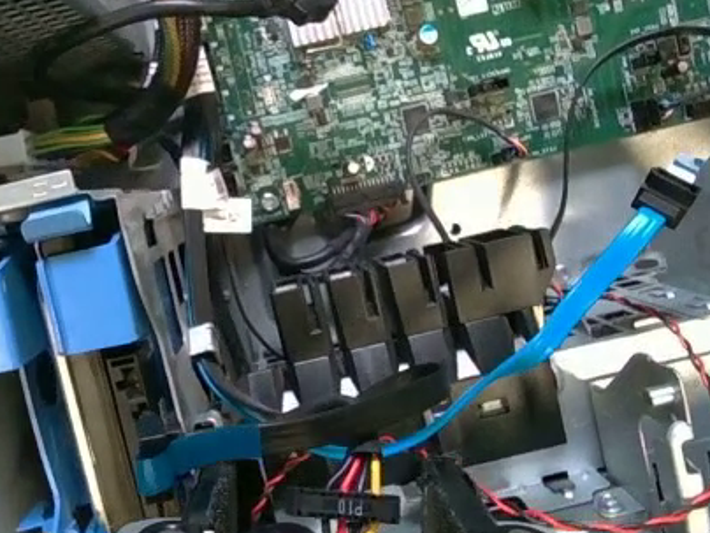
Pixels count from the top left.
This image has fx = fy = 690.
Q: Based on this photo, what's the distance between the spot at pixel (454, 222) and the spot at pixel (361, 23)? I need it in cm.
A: 10.4
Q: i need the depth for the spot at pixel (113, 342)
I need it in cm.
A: 17.6
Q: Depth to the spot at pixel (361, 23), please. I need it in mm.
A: 297
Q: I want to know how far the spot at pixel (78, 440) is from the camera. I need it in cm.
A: 18.4
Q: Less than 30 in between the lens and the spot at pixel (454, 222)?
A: yep
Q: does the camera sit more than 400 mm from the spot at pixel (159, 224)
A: nope
